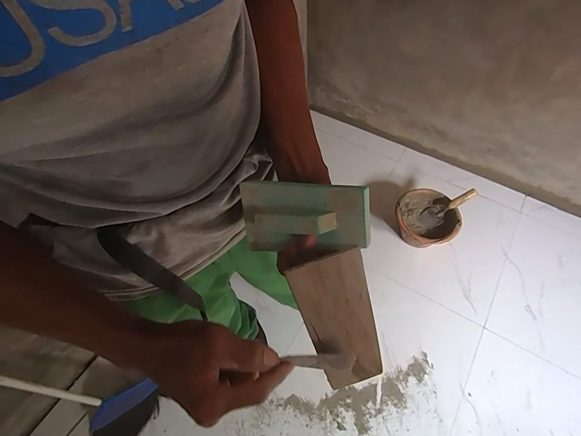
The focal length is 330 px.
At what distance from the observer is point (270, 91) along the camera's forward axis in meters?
0.382

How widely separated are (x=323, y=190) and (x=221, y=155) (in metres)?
0.118

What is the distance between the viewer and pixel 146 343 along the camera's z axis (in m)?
0.320

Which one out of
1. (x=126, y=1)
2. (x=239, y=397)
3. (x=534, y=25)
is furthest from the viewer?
(x=534, y=25)

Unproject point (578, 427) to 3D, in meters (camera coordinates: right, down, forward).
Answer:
(1.055, 0.764, 1.177)

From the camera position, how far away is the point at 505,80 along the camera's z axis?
1.272 m

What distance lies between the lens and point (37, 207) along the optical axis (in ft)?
1.084

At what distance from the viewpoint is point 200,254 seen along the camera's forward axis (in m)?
0.451

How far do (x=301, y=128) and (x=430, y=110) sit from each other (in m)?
1.379

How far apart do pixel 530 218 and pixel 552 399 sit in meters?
0.790

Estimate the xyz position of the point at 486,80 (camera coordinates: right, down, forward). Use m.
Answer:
(0.801, -0.563, 1.318)

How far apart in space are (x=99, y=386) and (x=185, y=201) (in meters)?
1.327

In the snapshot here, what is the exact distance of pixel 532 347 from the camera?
4.418ft

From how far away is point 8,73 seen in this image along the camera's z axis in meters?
0.183

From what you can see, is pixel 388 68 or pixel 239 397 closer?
pixel 239 397

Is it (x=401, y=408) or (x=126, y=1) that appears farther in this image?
(x=401, y=408)

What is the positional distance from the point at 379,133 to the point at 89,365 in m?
1.707

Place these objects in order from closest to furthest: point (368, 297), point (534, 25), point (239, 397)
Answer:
point (239, 397) < point (368, 297) < point (534, 25)

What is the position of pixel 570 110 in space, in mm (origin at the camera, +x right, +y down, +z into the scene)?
(1063, -406, 1215)

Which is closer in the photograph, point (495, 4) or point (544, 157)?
point (495, 4)

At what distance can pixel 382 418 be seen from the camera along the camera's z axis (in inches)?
45.98

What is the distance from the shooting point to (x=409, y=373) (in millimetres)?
1246

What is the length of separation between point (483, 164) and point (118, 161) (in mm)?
1742
